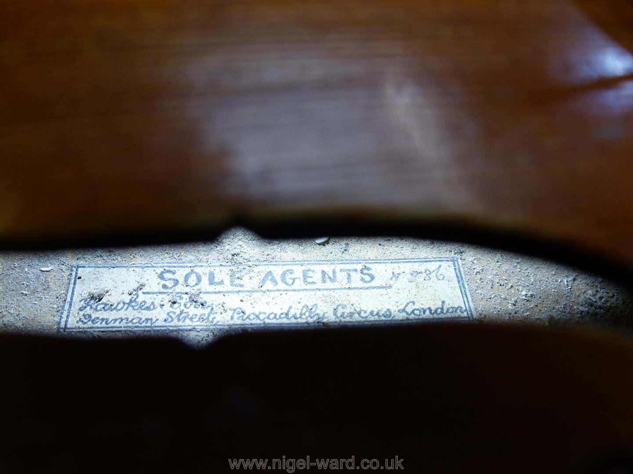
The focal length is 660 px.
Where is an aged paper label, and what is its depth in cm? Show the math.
Pixel: (261, 295)
Edges: (65, 304), (464, 289)
Span in pixels = sqrt((464 - 65)^2 + (304 - 289)^2) = 399 px
True span: about 5.5 cm
Depth = focal length * true span / span in pixels = 660 * 5.5 / 399 = 9.1 cm
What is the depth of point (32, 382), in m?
0.05
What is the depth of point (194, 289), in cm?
9.2
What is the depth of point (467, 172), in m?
0.04
